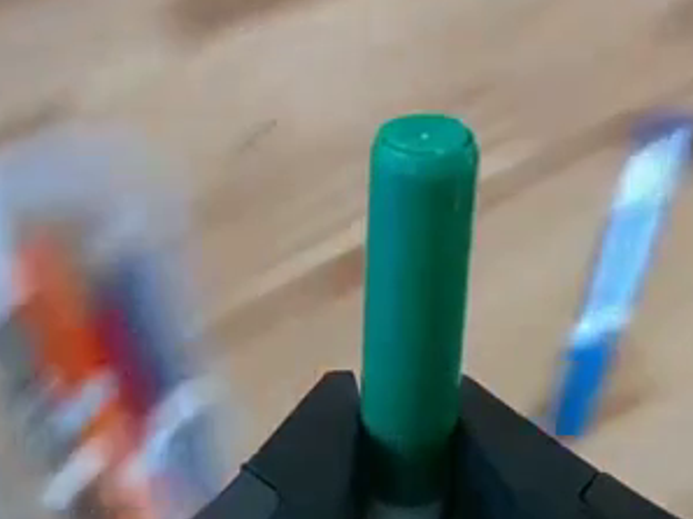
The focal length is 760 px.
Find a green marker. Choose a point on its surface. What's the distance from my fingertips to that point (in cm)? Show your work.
Where the fingertips would meet: at (408, 416), depth ≈ 11.0 cm
Green marker: at (422, 159), depth ≈ 7.1 cm
Forward = object depth − fingertip depth = 7.1 − 11.0 = -3.9 cm
Right of the fingertips ≈ -0.2 cm
Down from the fingertips ≈ -3.1 cm
Distance = √(forward² + right² + down²) = √((-3.9)² + (-0.2)² + (-3.1)²) = 5.0 cm
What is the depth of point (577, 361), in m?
0.327
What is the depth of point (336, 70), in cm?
27.3
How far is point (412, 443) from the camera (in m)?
0.086
